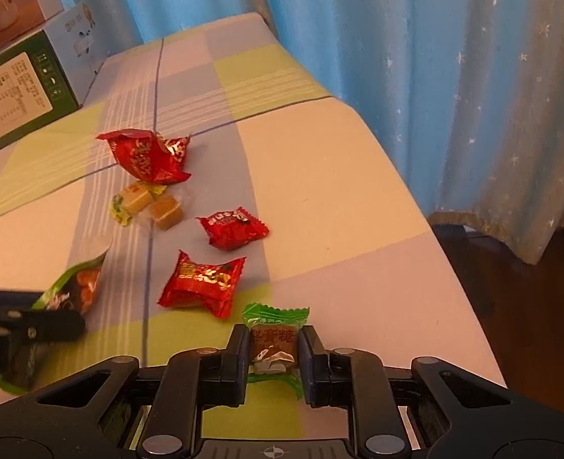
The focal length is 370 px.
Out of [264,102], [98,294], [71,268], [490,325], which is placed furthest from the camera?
[490,325]

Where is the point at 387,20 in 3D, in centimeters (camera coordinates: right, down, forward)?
(19.8, -39.0, 61.9)

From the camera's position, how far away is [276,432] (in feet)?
0.504

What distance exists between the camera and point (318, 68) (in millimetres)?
764

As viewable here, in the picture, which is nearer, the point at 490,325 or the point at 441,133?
the point at 441,133

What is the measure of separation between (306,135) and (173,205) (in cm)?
12.0

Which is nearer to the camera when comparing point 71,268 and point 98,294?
point 71,268

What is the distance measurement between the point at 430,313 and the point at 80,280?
0.197m

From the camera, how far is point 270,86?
0.369 meters

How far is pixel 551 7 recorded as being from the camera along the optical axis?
1.752ft

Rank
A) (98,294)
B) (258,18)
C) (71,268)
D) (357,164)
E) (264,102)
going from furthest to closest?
(258,18) → (264,102) → (357,164) → (98,294) → (71,268)

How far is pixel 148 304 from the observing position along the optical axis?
215 millimetres

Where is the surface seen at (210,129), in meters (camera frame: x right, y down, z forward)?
(-0.064, -0.090, 0.332)

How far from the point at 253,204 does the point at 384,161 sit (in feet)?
0.318

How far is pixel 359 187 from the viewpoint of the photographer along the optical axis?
9.76 inches

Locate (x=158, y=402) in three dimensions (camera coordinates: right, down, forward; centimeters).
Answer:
(-2.5, 3.5, 6.8)

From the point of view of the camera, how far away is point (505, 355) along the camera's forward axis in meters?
0.869

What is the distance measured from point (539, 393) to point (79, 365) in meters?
1.048

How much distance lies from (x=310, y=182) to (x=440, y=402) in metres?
0.205

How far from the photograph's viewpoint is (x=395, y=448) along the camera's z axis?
2.16 inches

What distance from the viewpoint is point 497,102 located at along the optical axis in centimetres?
76.0

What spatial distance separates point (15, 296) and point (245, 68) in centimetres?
34.3

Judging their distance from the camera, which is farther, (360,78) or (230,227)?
(360,78)
